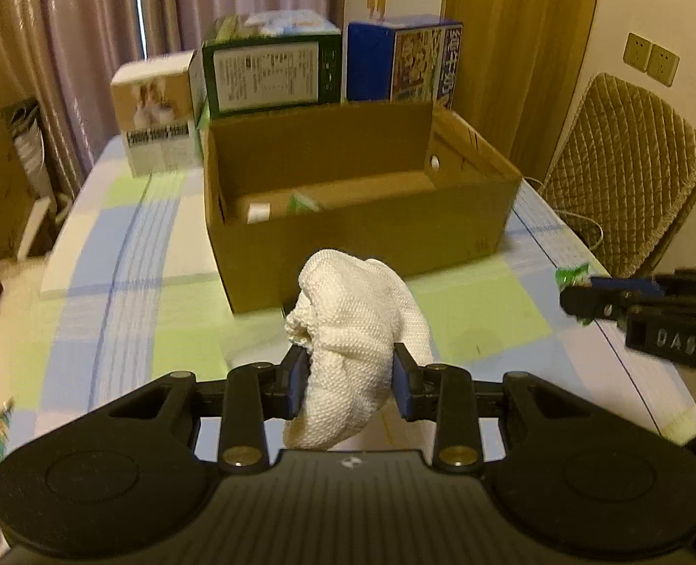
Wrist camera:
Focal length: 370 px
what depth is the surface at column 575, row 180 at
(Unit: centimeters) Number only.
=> 87.8
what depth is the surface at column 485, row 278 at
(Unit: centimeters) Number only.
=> 44.2
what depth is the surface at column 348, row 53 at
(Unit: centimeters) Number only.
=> 53.3
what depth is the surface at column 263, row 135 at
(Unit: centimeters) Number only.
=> 45.3
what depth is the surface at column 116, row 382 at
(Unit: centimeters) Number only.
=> 31.9
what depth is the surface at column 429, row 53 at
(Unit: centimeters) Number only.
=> 56.8
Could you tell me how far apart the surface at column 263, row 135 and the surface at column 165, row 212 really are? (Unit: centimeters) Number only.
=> 19.1
